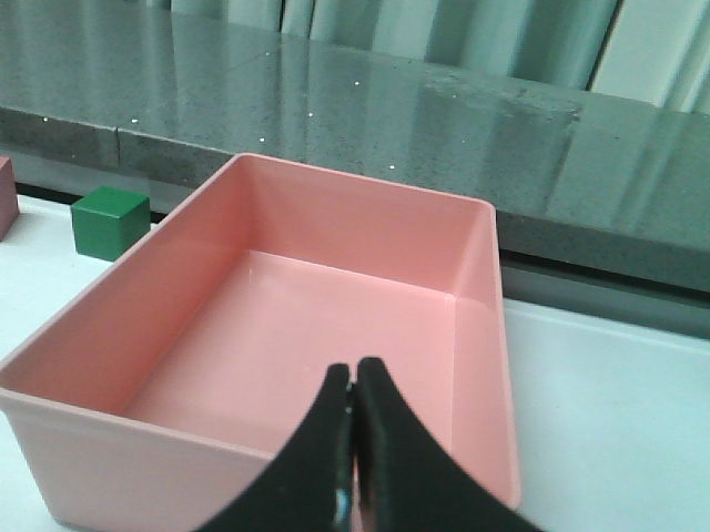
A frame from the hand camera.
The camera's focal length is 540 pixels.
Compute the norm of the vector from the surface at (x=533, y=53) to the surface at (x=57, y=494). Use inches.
41.3 inches
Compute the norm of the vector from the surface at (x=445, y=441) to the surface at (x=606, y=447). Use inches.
4.9 inches
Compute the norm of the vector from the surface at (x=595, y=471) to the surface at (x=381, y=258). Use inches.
9.9 inches
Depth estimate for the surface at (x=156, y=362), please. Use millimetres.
397 millimetres
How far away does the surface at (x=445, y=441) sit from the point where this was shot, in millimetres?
377 millimetres
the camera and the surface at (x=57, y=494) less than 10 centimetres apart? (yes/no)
no
